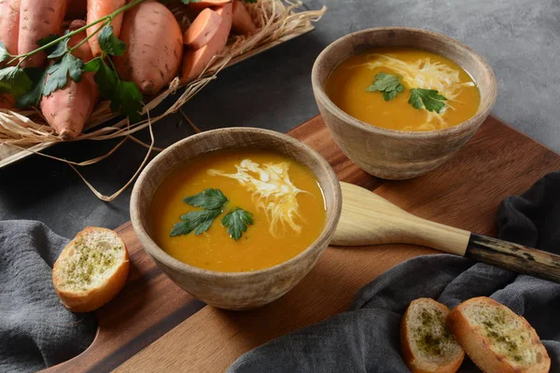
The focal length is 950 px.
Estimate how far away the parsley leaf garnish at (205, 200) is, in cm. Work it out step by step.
Edge pixels: (183, 199), (227, 199)
Real size ≈ 3.1 cm
Size in pixels = 227 - 183 = 44 px
Distance from the camera = focal length × real size / size in pixels = 950 × 3.1 / 44 = 66.9 cm
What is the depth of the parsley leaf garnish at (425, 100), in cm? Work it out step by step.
Edge pixels: (409, 96), (446, 105)
Real size ≈ 3.0 cm
Size in pixels = √((446 - 409)² + (105 - 96)²) = 38 px
Distance from the camera = focal length × real size / size in pixels = 950 × 3.0 / 38 = 75.0 cm
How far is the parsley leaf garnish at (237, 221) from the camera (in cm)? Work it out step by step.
Edge pixels: (251, 213), (230, 237)
Real size ≈ 2.2 cm
Size in pixels = √((251 - 230)² + (237 - 213)²) = 32 px
Distance from the camera = focal length × real size / size in pixels = 950 × 2.2 / 32 = 65.3 cm
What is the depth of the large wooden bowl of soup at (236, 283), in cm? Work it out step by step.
Edge pixels: (130, 213), (341, 213)
Real size ≈ 14.5 cm
Size in pixels = 341 - 130 = 211 px
Distance from the camera = focal length × real size / size in pixels = 950 × 14.5 / 211 = 65.3 cm
